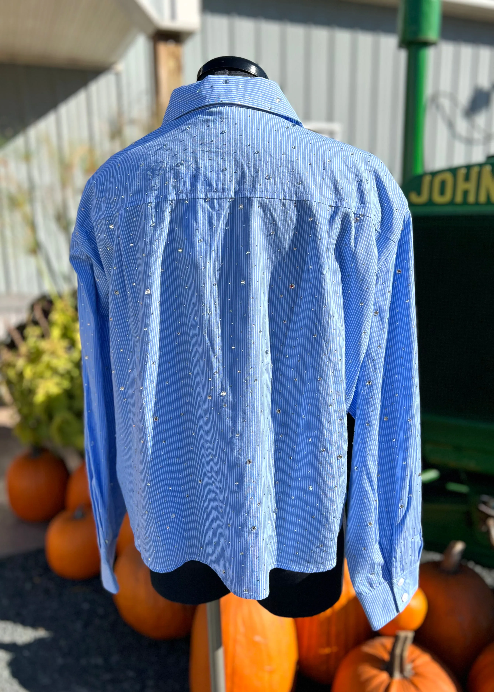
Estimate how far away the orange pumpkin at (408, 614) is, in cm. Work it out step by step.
Edge pixels: (422, 590), (381, 634)
True span ≈ 21.3 cm
Span in the image = √((422 - 381)² + (634 - 590)²) = 60 px
Focal length ≈ 520 px
Depth = focal length · true span / span in the image = 520 · 21.3 / 60 = 184.6 cm
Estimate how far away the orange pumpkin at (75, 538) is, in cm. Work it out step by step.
Edge pixels: (80, 506), (80, 579)
True span ≈ 35.3 cm
Span in the image = 579 - 506 = 73 px
Depth = focal length · true span / span in the image = 520 · 35.3 / 73 = 251.5 cm
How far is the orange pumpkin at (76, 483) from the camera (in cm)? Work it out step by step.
Edge pixels: (83, 461), (89, 506)
True span ≈ 24.2 cm
Span in the image = √((89 - 83)² + (506 - 461)²) = 45 px
Depth = focal length · true span / span in the image = 520 · 24.2 / 45 = 279.6 cm
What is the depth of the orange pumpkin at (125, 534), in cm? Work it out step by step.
Edge pixels: (127, 513), (117, 556)
True span ≈ 20.5 cm
Span in the image = √((127 - 117)² + (556 - 513)²) = 44 px
Depth = focal length · true span / span in the image = 520 · 20.5 / 44 = 242.3 cm
